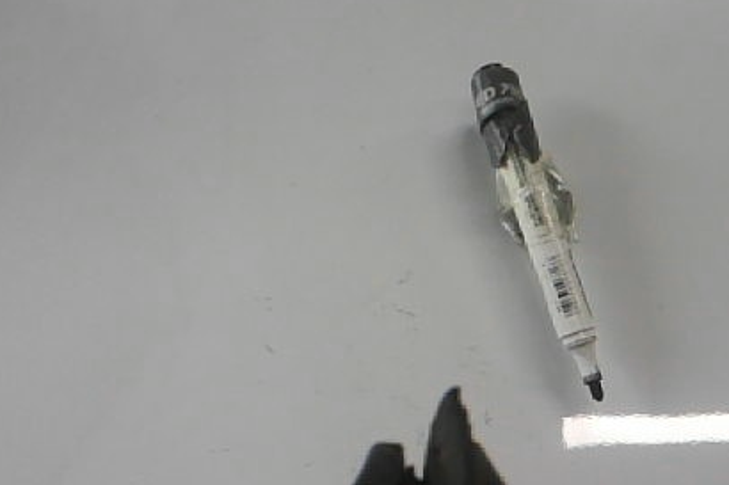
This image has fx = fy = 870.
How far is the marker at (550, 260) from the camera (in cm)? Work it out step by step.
Physical span ≈ 12.6 cm
Edges: (500, 64), (580, 378)
Apparent span = √((580 − 500)² + (378 − 64)²) = 324 px
Depth = focal length × physical span ÷ apparent span = 870 × 12.6 ÷ 324 = 33.8 cm
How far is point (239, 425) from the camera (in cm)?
34.9
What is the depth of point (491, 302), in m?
0.350
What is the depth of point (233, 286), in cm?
36.1
